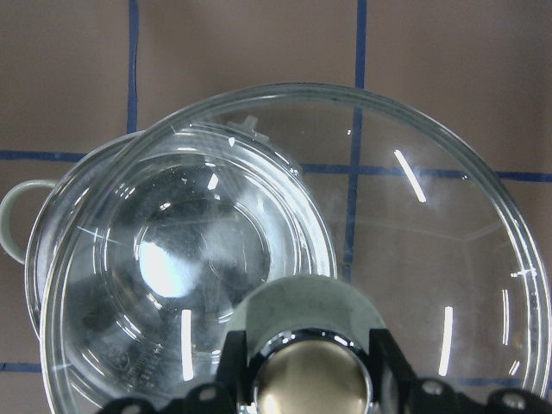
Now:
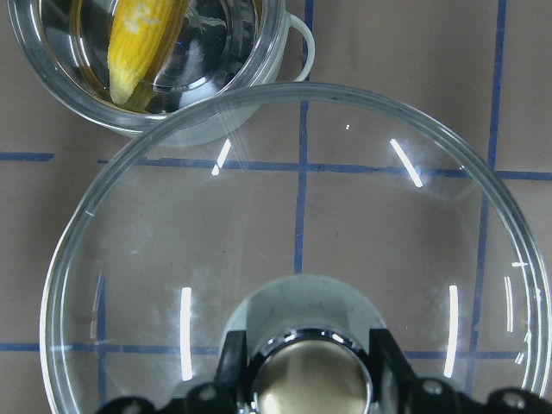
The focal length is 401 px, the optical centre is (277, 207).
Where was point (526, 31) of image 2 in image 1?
out of view
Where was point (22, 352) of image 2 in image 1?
out of view
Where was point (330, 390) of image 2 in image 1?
moved
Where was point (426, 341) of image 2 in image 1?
out of view
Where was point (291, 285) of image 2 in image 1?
moved
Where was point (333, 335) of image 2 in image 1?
moved
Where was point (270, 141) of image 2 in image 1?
hidden
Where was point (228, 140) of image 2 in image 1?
hidden
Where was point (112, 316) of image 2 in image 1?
out of view
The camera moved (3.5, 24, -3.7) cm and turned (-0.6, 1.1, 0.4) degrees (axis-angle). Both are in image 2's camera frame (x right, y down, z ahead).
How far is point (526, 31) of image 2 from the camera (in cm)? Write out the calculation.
Same point in image 1: out of view, so can't triangulate
Estimated depth ≈ 49.1 cm
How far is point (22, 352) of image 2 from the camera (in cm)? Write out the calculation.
Same point in image 1: out of view, so can't triangulate
Estimated depth ≈ 50.3 cm
